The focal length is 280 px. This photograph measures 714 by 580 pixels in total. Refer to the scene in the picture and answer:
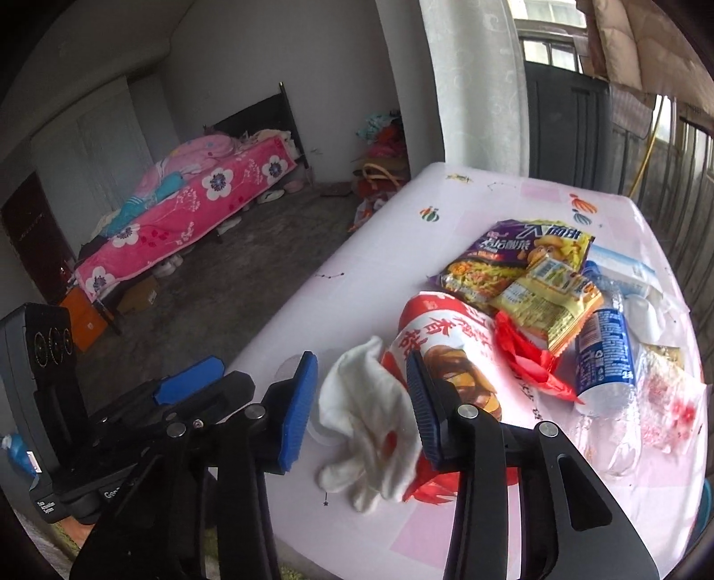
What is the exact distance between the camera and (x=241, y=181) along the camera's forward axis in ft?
5.858

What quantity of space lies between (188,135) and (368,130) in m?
2.771

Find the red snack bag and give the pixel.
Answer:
(446, 348)

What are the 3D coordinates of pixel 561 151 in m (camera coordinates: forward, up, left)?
(0.723, 0.518, -0.737)

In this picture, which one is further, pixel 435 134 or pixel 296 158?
pixel 296 158

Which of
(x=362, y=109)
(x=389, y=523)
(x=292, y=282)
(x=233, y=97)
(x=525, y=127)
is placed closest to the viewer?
(x=389, y=523)

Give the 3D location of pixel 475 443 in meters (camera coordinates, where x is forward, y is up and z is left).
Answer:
(0.063, -0.042, -0.031)

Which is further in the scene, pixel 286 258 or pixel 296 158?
pixel 296 158

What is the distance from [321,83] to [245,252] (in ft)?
4.340

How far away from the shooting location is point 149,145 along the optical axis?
7.418 ft

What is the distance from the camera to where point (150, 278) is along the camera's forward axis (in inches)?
59.94

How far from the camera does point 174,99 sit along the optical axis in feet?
7.183

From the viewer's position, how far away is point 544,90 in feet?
1.981

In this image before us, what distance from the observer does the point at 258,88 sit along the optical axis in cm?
177.8

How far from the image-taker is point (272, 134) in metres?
1.960

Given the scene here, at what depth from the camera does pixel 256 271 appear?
141.0cm

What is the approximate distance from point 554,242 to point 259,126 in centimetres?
259.8

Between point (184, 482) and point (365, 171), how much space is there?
1.426 m
